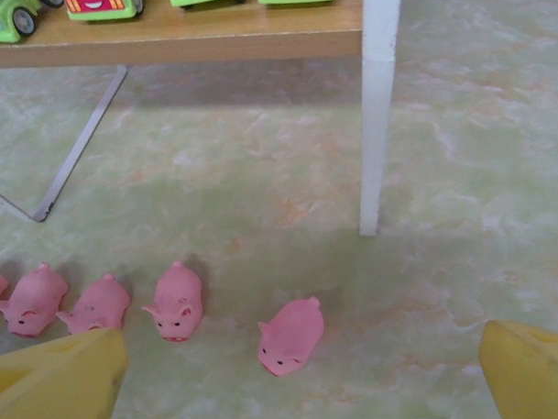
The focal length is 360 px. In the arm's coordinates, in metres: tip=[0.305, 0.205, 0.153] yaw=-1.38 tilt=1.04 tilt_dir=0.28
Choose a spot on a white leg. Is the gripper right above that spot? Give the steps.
White leg: pixel (377, 102)
Spot straight below the gripper: (337, 397)
Gap right in the picture: about 0.033 m
Gap up in the picture: about 0.097 m
Picture right, in the arm's axes = (cos(yaw), sin(yaw)) = (cos(-1.38), sin(-1.38)) = (0.190, -0.982)
Picture up, in the arm's axes = (-sin(yaw), cos(yaw)) = (0.982, 0.190)
Move = gap right * picture right + gap up * picture up = 0.033 * (0.190, -0.982) + 0.097 * (0.982, 0.190) = (0.102, -0.014) m
New position = tip + move = (0.305, 0.205) + (0.102, -0.014) = (0.407, 0.191) m
Length of the move = sqrt(0.102^2 + (-0.014)^2) = 0.103 m
Lined up (within 0.02 m)? 0.103 >= 0.02, so no
